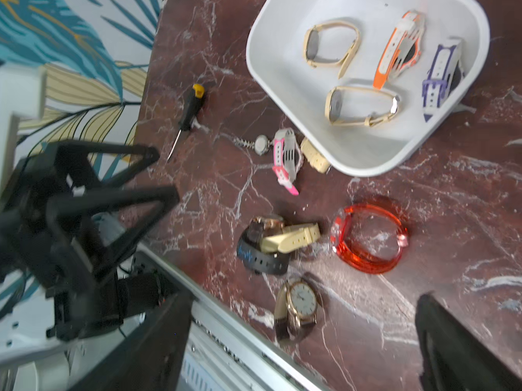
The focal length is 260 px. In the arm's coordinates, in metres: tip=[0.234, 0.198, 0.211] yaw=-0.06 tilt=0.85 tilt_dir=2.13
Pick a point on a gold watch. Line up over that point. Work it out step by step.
Gold watch: pixel (296, 306)
Going straight down, the gripper lands at: (409, 250)
Error right in the image ≈ -0.115 m
Error up in the image ≈ -0.061 m
Image right, in the arm's axes = (cos(yaw), sin(yaw)) = (cos(-0.06), sin(-0.06)) = (0.998, -0.060)
Image up, in the arm's axes = (-sin(yaw), cos(yaw)) = (0.060, 0.998)
Move = error right × image right + error up × image up = -0.115 × (0.998, -0.060) + (-0.061) × (0.060, 0.998) = (-0.118, -0.054) m
Target = tip + move = (0.234, 0.198) + (-0.118, -0.054) = (0.116, 0.144) m
Length of the move = √((-0.118)² + (-0.054)²) = 0.130 m
Lined up already (within 0.02 m)? 0.130 ≥ 0.02, so no
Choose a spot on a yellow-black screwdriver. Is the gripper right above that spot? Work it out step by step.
Yellow-black screwdriver: pixel (191, 114)
Going straight down, the gripper lands at: (409, 250)
Error right in the image ≈ -0.359 m
Error up in the image ≈ 0.198 m
Image right, in the arm's axes = (cos(yaw), sin(yaw)) = (cos(-0.06), sin(-0.06)) = (0.998, -0.060)
Image up, in the arm's axes = (-sin(yaw), cos(yaw)) = (0.060, 0.998)
Move = error right × image right + error up × image up = -0.359 × (0.998, -0.060) + 0.198 × (0.060, 0.998) = (-0.346, 0.219) m
Target = tip + move = (0.234, 0.198) + (-0.346, 0.219) = (-0.112, 0.417) m
Length of the move = √((-0.346)² + 0.219²) = 0.409 m
Lined up (within 0.02 m)? 0.409 ≥ 0.02, so no
